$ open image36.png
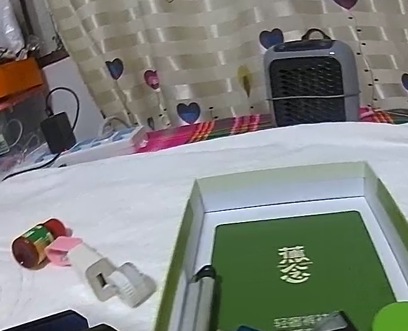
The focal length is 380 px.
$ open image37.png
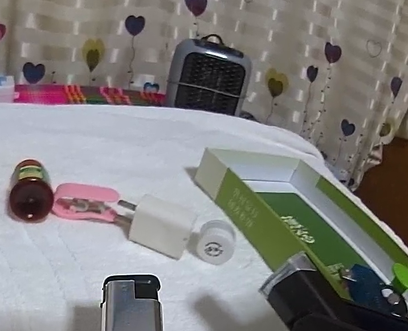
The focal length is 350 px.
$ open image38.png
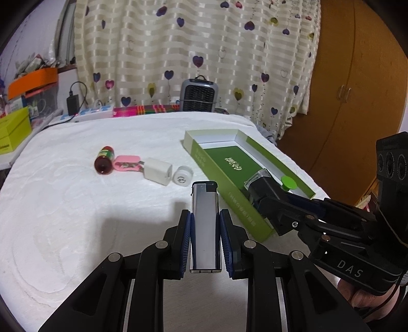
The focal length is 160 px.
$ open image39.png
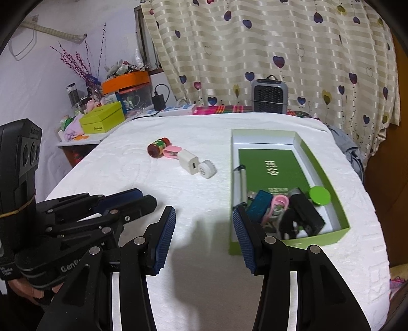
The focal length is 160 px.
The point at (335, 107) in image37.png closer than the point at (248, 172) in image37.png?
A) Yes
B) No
B) No
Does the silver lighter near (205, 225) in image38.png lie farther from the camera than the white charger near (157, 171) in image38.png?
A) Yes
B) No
B) No
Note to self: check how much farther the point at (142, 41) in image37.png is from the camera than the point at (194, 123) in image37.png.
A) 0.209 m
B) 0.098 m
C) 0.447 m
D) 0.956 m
A) 0.209 m
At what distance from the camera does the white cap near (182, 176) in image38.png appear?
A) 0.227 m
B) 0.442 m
A) 0.227 m
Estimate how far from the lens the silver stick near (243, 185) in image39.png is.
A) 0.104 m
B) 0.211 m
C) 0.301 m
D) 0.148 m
B) 0.211 m
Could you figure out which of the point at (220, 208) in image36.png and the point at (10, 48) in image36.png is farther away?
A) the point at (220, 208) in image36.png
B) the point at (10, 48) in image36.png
B) the point at (10, 48) in image36.png
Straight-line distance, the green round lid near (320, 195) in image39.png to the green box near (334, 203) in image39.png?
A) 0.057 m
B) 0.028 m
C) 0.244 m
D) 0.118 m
B) 0.028 m
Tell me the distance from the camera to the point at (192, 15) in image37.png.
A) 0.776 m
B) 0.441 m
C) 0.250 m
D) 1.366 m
A) 0.776 m
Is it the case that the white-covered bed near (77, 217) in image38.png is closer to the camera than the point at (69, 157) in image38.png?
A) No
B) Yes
B) Yes
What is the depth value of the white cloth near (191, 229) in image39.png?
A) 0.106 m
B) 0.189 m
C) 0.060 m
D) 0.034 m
B) 0.189 m
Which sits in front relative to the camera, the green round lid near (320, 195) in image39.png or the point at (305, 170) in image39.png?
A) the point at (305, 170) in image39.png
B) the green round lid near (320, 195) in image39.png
B) the green round lid near (320, 195) in image39.png
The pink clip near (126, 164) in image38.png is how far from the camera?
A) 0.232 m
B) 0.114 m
A) 0.232 m
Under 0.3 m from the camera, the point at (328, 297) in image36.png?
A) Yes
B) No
A) Yes
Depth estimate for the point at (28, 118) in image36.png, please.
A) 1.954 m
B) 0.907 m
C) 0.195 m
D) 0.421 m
B) 0.907 m
